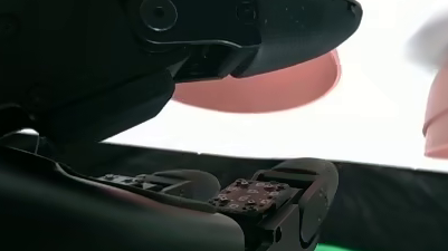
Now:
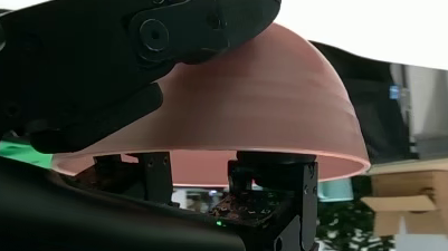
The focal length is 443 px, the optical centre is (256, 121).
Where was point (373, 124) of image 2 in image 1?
out of view
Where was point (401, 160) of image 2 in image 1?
out of view
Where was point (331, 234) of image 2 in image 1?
out of view
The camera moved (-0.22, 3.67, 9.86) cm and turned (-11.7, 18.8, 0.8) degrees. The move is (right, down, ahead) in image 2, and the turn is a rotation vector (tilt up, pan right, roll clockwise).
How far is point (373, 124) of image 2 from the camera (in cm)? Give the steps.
In image 1: out of view, so can't triangulate
Depth ≈ 100.6 cm
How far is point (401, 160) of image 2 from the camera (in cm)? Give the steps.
In image 1: out of view, so can't triangulate
Depth ≈ 105.7 cm
